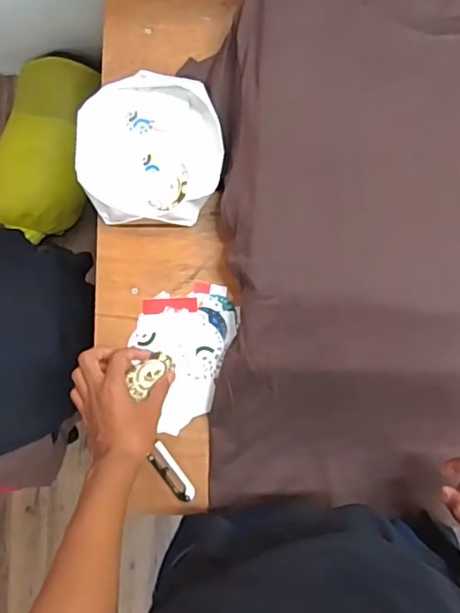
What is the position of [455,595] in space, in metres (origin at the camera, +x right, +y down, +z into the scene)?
(0.173, 0.223, 0.439)

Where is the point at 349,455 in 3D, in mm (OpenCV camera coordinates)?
(145, 182, 688)

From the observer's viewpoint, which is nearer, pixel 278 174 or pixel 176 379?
pixel 278 174

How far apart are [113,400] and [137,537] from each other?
1.039 metres

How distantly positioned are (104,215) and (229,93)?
213 mm

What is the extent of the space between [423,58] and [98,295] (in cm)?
46.6

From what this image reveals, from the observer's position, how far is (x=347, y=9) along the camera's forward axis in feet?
2.008

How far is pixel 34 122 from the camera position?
1316 millimetres

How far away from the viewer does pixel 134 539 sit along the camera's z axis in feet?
4.880

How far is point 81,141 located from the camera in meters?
0.675

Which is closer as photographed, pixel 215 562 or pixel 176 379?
pixel 215 562

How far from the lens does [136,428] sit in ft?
1.980

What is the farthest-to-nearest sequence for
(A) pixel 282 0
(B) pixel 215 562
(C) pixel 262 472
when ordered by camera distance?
(C) pixel 262 472, (A) pixel 282 0, (B) pixel 215 562

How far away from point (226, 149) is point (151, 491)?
438 mm

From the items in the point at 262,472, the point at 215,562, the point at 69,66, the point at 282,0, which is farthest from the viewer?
the point at 69,66

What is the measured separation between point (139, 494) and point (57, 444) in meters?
0.255

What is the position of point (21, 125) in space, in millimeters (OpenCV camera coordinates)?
(-514, -446, 1323)

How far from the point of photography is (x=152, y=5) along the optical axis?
2.384ft

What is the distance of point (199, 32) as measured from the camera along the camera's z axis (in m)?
0.726

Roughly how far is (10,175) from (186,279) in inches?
34.22

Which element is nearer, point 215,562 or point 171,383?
point 215,562

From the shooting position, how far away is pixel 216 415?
2.194 feet

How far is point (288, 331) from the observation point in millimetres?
614
